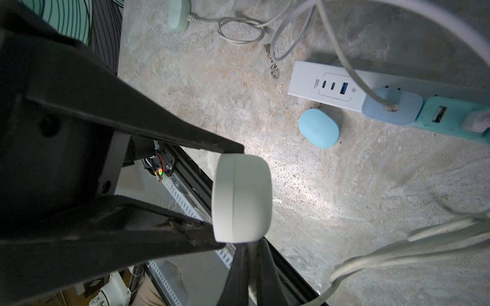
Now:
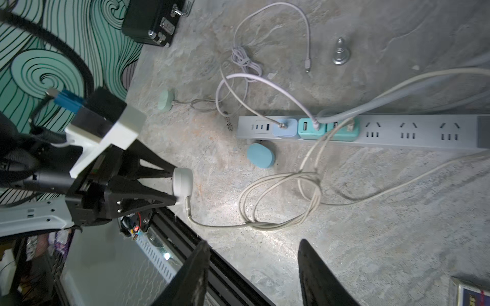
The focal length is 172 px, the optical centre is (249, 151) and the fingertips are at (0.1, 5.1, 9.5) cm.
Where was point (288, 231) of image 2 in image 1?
[335, 223]
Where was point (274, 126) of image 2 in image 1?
[370, 101]
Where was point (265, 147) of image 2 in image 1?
[329, 118]
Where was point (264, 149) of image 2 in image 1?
[328, 122]
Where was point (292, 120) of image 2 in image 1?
[409, 96]
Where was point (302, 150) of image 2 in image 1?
[388, 131]
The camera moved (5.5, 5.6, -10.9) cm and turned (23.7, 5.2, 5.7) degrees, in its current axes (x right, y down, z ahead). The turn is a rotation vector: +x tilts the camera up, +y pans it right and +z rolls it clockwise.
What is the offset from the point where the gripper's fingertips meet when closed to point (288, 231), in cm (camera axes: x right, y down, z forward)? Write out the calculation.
Same point in image 1: (335, 223)
Lens distortion: small
With the camera's turn undone = (335, 223) rotated by (-23.7, -5.2, -5.7) degrees = (351, 312)
Parallax in y = 312 - 231 = 81 px
Pixels from centre = 312 - 151 = 161 px
Depth = (focal length · move down - pixels from centre · move ahead) / parallax = (172 · 5.6 - 161 · (-10.9)) / 81 = (963.2 - (-1754.9)) / 81 = 2718.1 / 81 = 33.6 cm
Right of the camera ≈ 7.5 cm
Down from the camera ≈ 14.5 cm
Offset = (right, down, depth) - fingertips = (7.5, 14.5, 33.6) - (0.1, 5.1, 9.5) = (7.4, 9.4, 24.1) cm
Would closing now pinch that exact spot? no
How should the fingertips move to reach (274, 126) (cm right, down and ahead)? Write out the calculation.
Same point in image 1: (370, 101)
Lens distortion: small
With the camera's turn undone = (370, 101) rotated by (-23.7, -5.2, -5.7) degrees = (342, 164)
Parallax in x = 342 - 274 = 68 px
Pixels from centre = 342 - 249 = 93 px
Depth = (focal length · move right - pixels from centre · move ahead) / parallax = (172 · 5.5 - 93 · (-10.9)) / 68 = (946 - (-1013.7)) / 68 = 1959.7 / 68 = 28.8 cm
Right of the camera ≈ 4.3 cm
Down from the camera ≈ -3.8 cm
Offset = (right, down, depth) - fingertips = (4.3, -3.8, 28.8) - (0.1, 5.1, 9.5) = (4.2, -8.9, 19.3) cm
Would closing now pinch that exact spot? no
